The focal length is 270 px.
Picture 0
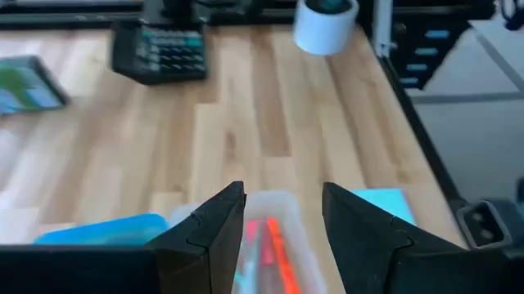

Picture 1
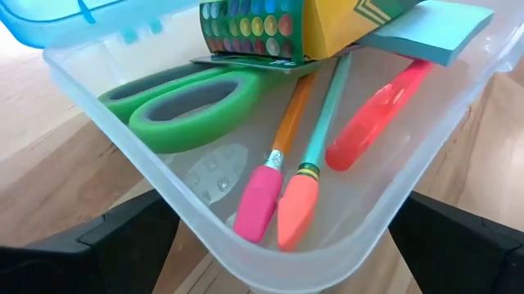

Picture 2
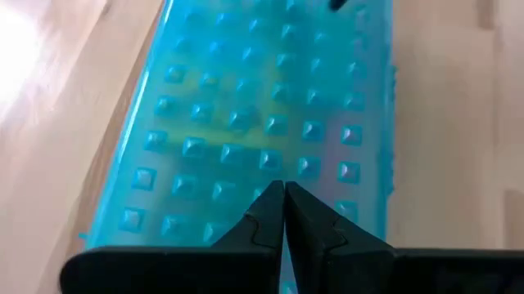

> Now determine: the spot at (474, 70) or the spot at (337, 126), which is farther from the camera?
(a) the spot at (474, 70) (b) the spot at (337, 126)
a
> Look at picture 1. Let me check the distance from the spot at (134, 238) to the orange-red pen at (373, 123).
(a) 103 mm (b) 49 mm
a
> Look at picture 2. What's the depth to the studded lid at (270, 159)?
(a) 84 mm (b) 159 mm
b
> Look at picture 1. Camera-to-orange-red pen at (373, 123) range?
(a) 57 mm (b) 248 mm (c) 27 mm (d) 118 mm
d
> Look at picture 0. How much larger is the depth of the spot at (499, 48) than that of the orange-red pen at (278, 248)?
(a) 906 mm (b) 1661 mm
b
